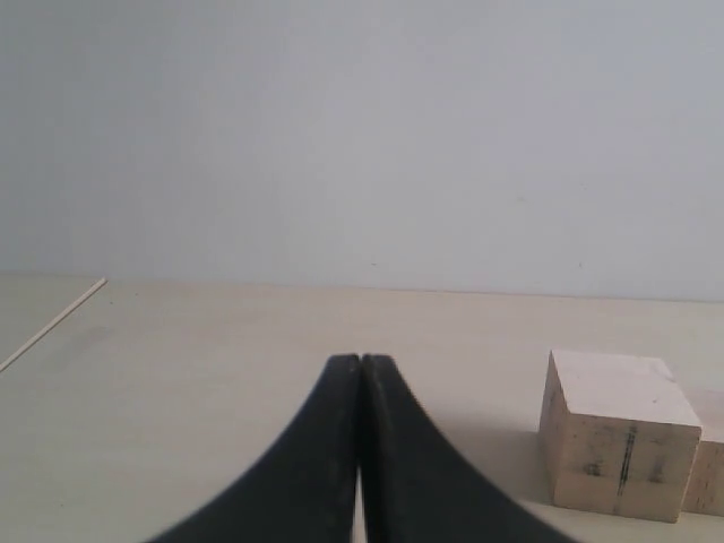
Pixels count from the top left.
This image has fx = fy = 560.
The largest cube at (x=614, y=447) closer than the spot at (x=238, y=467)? Yes.
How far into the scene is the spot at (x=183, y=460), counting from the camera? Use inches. 16.7 inches.
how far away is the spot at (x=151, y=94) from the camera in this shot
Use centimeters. 63.8 centimeters.
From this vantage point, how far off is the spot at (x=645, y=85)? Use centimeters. 59.5 centimeters.
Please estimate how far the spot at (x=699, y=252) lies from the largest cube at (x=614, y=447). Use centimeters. 39.6 centimeters.
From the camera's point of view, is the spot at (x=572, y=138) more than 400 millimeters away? Yes.
